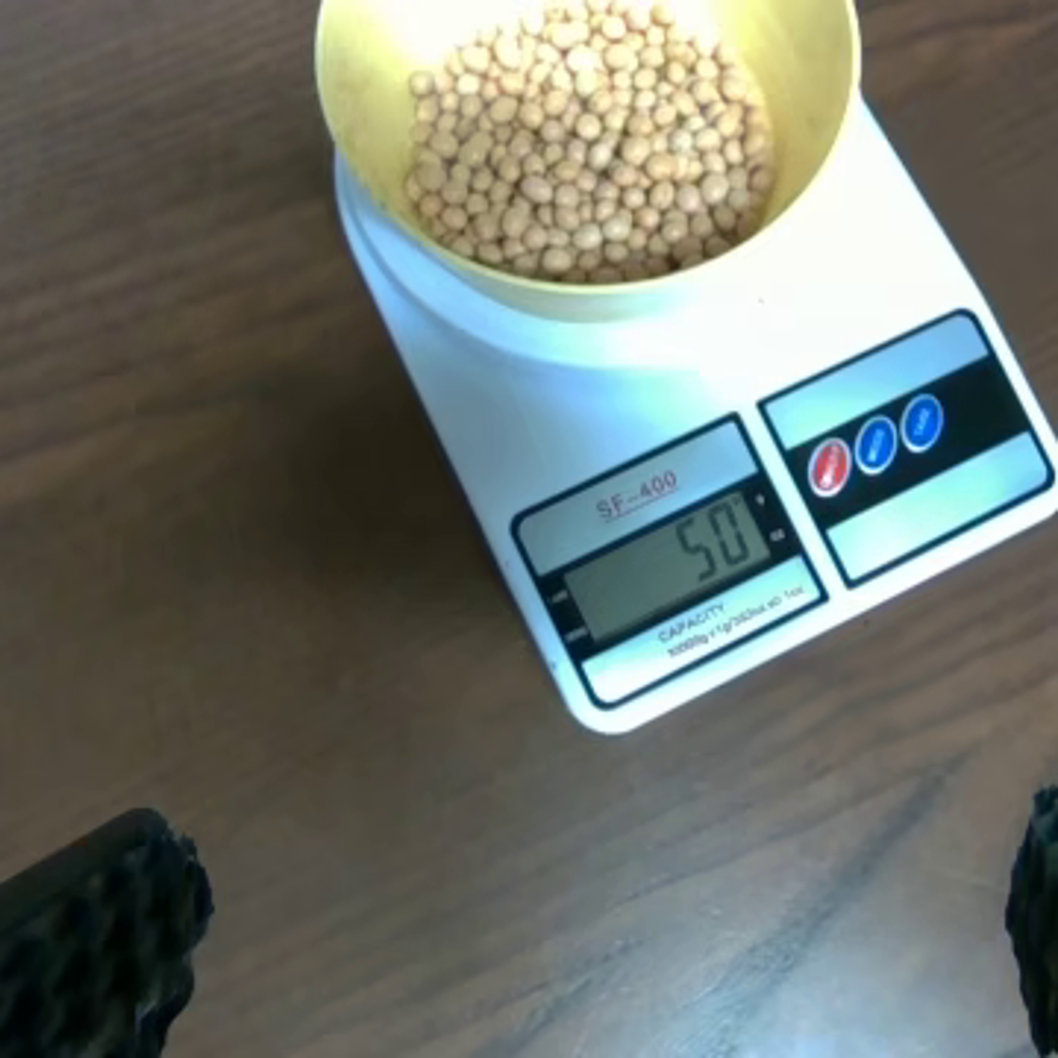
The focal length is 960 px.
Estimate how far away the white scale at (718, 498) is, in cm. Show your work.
Real size ≈ 15.0 cm
Edges: (454, 461), (938, 226)
Size in pixels = √((938 - 454)² + (461 - 226)²) = 538 px
Distance from the camera = focal length × real size / size in pixels = 960 × 15.0 / 538 = 26.8 cm
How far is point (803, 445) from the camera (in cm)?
25.5
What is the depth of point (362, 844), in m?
0.247
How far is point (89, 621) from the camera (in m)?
0.257
